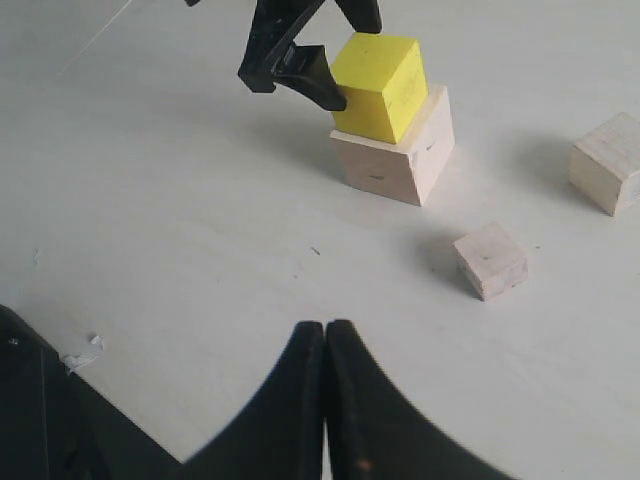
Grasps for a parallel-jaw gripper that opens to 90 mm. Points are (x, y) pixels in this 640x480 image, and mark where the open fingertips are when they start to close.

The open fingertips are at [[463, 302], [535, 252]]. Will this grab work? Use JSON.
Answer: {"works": true}

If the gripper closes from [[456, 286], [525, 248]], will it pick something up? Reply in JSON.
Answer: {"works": true}

